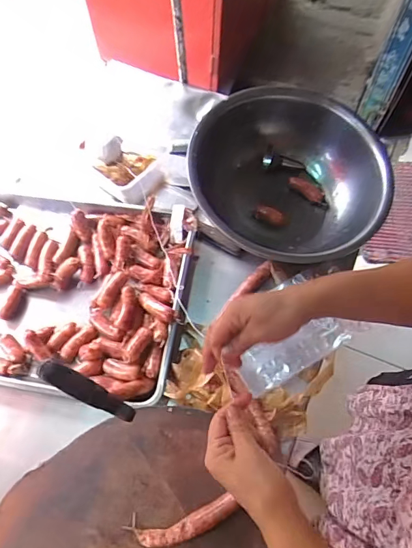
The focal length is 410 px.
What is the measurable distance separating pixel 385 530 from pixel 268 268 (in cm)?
45.1

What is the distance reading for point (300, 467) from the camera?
1220 millimetres

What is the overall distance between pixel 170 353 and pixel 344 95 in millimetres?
1756

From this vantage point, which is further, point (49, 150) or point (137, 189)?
point (49, 150)

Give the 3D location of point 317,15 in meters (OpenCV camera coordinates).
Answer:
(0.598, -1.386, 2.171)

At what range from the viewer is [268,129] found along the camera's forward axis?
32.71 inches

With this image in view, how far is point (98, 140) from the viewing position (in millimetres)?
921

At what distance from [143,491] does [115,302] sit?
1.062 ft

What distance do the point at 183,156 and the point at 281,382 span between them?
0.55 meters

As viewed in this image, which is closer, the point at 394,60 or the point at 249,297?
the point at 249,297

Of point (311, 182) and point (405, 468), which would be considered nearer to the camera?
point (405, 468)

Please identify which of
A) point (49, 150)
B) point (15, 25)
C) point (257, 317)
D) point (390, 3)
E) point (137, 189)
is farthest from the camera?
point (390, 3)

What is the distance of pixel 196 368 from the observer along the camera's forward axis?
702mm

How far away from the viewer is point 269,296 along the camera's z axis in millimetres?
434

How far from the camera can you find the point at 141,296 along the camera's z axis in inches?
29.66

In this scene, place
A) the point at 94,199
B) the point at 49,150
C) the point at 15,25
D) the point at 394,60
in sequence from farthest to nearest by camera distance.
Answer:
1. the point at 394,60
2. the point at 94,199
3. the point at 49,150
4. the point at 15,25

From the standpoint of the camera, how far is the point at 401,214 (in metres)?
1.60

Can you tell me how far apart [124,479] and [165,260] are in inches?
15.40

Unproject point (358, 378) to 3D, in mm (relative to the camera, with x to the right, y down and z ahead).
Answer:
(538, 370, 1435)

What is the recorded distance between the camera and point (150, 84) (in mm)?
1004

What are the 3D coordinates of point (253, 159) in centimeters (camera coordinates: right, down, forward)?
(10.5, -25.0, 88.6)

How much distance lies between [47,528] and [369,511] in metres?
0.42

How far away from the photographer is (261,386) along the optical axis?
2.301ft
